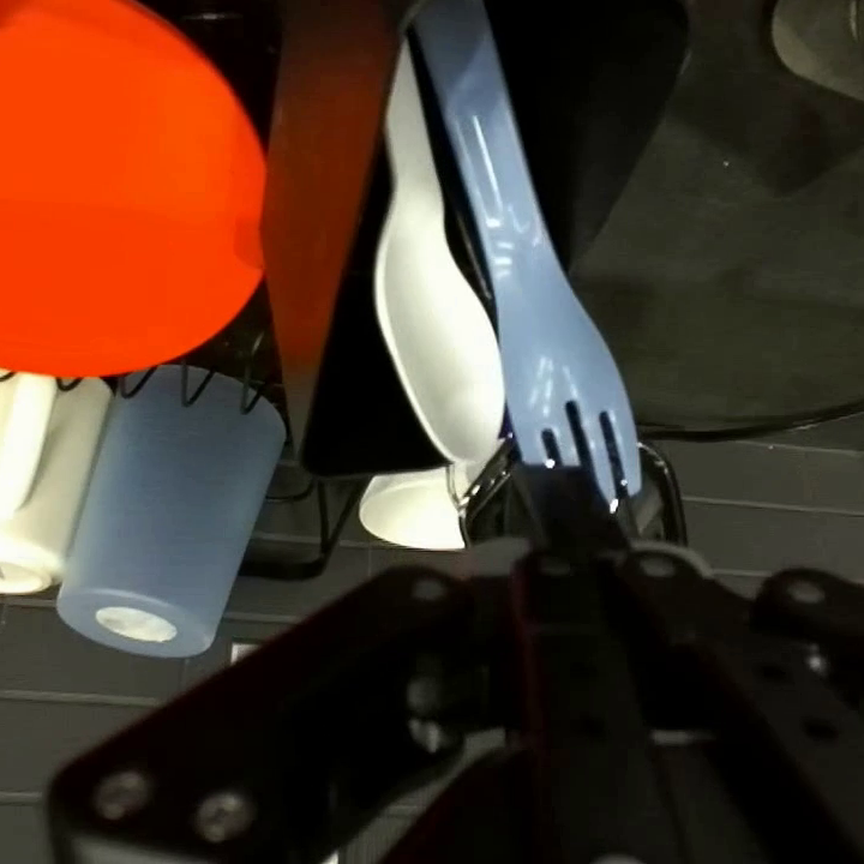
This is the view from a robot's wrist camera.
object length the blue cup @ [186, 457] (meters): 0.132
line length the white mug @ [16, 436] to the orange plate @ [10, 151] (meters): 0.137
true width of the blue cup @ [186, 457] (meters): 0.077
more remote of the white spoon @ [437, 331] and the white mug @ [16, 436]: white mug
